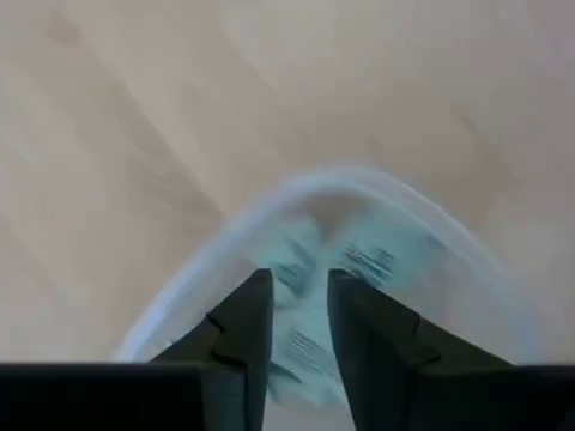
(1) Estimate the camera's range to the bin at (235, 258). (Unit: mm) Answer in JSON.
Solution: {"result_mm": 166}
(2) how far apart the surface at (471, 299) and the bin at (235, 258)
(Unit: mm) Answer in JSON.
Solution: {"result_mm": 94}
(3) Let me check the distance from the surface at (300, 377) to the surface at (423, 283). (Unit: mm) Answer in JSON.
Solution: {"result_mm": 66}
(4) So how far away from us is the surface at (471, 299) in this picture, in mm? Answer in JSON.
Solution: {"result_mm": 152}
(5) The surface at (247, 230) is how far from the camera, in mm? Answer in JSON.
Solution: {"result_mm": 162}
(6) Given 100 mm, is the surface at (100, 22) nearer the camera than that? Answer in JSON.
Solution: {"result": false}
